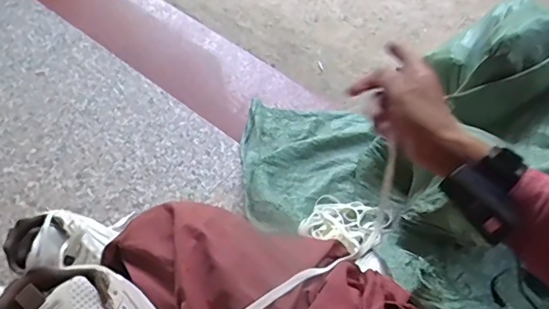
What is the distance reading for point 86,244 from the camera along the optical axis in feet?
2.56

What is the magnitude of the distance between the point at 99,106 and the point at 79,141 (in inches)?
4.09

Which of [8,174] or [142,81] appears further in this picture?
[142,81]

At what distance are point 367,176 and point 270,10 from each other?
2.120 feet

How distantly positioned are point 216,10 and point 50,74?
0.47 m

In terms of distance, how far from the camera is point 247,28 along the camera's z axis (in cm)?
130.5

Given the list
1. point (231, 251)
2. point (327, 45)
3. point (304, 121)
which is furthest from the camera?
point (327, 45)

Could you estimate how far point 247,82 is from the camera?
119.5 centimetres

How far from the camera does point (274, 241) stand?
52.2cm

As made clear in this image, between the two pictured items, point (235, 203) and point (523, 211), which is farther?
point (235, 203)

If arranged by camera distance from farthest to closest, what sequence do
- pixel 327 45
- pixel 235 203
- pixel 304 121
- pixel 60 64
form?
pixel 327 45, pixel 60 64, pixel 304 121, pixel 235 203

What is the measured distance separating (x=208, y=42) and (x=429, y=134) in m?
0.87

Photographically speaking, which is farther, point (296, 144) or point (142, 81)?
point (142, 81)

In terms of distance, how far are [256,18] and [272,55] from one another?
0.18 m

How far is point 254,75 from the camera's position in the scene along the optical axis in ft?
3.88

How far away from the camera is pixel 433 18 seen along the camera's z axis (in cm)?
141.5

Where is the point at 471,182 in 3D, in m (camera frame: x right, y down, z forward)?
(0.171, 0.024, 0.428)

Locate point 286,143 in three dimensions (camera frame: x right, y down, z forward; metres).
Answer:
(0.025, -0.023, 1.044)

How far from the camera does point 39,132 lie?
108.1 cm

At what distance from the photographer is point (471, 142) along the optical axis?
0.47 m

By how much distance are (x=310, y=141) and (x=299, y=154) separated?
40mm

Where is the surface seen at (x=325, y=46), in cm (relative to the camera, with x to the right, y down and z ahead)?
(13.6, -29.2, 132.7)

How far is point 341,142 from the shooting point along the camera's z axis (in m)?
1.04
